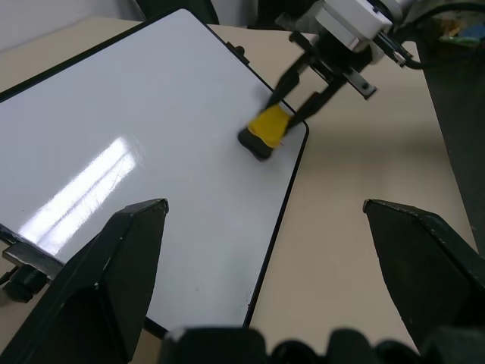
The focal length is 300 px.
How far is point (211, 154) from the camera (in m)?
0.25
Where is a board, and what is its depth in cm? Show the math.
Position in the image: (152, 136)
Edges: (34, 82), (276, 230)
Span in pixels = √((276 - 34)² + (230 - 82)²) = 284 px
True span ≈ 19.8 cm
Distance = focal length × true span / span in pixels = 300 × 19.8 / 284 = 20.9 cm
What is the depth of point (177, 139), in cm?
23.0
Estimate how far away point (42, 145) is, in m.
0.17
